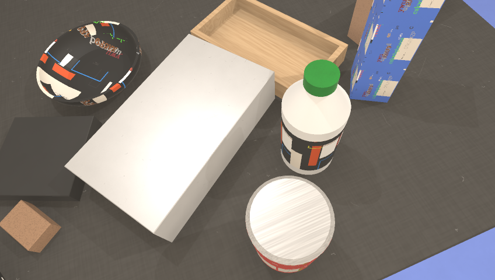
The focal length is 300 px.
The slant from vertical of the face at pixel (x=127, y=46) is 56°.
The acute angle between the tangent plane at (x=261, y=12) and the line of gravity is 0°.
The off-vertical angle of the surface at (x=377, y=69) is 0°.
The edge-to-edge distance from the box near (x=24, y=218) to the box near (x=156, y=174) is 6.2 centimetres.
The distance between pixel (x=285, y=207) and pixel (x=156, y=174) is 15.5 centimetres.
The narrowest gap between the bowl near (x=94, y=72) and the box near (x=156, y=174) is 4.6 centimetres.
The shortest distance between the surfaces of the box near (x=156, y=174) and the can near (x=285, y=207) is 7.3 centimetres.
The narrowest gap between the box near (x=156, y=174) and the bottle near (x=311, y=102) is 4.4 centimetres.
